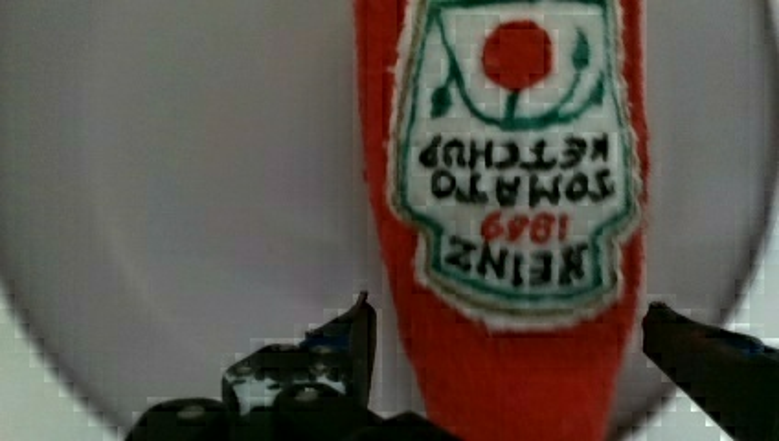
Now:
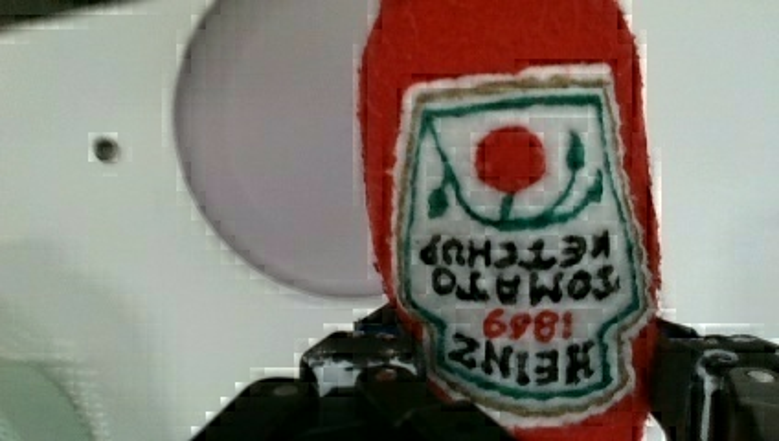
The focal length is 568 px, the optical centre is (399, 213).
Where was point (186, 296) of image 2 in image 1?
out of view
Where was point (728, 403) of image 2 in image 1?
on the gripper
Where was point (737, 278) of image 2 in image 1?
out of view
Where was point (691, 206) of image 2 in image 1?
out of view
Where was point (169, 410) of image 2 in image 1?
out of view
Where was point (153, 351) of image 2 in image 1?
out of view
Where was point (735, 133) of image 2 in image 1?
out of view
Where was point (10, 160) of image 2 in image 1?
out of view
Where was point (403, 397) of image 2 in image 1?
on the gripper
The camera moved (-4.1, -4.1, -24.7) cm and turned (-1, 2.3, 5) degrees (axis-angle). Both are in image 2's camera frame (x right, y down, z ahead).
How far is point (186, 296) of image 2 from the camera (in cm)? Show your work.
In image 1: out of view, so can't triangulate
Estimated depth ≈ 40.1 cm
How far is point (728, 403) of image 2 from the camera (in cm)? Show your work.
In image 1: it moves with the camera, so can't triangulate
Estimated depth ≈ 10.9 cm
